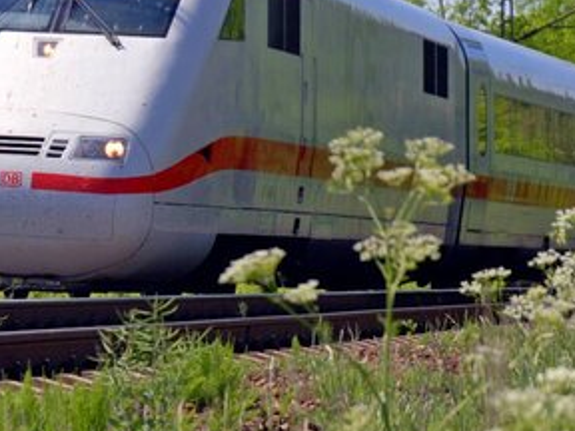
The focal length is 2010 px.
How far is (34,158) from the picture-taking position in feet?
46.3

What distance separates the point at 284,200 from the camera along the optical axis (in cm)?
1653

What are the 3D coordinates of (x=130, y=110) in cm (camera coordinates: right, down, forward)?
(-112, -75, 1430)

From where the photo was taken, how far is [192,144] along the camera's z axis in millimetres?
14681

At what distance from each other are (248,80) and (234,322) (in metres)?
3.82

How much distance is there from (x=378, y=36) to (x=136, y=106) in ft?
15.5

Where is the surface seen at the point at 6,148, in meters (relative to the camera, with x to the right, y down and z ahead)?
(-1.99, -0.47, 14.15)

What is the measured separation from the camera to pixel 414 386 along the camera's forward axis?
7.26 metres

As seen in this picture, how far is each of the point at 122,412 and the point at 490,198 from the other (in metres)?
15.0

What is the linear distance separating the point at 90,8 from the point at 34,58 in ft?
2.15

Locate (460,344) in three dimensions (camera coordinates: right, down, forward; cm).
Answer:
(82, 61, 963)

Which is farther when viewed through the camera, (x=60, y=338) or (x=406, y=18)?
(x=406, y=18)

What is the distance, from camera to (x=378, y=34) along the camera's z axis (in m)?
18.6

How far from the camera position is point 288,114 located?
649 inches

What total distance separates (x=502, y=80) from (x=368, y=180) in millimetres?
18733

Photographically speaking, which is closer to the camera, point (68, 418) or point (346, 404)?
point (346, 404)

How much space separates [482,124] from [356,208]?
4152 mm

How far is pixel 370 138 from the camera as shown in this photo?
3921 mm

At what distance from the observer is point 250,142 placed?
15690 mm

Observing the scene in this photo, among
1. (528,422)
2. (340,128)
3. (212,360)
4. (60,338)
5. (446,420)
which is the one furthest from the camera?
(340,128)

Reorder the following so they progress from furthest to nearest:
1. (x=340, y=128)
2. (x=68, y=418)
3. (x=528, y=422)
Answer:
(x=340, y=128), (x=68, y=418), (x=528, y=422)

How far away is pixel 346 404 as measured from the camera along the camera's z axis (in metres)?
5.81

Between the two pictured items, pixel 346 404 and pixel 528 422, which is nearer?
pixel 528 422
